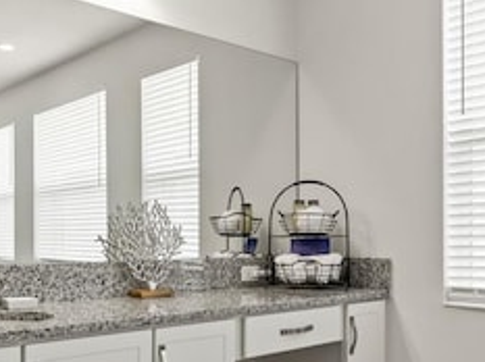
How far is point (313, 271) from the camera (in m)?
2.912
